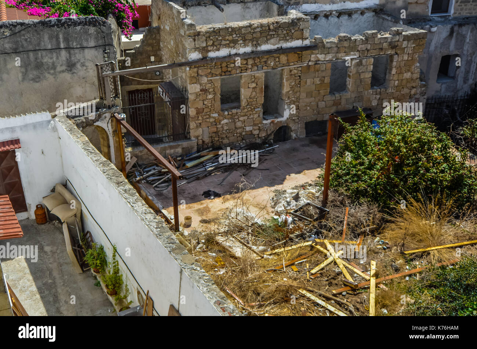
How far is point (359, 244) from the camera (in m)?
9.523
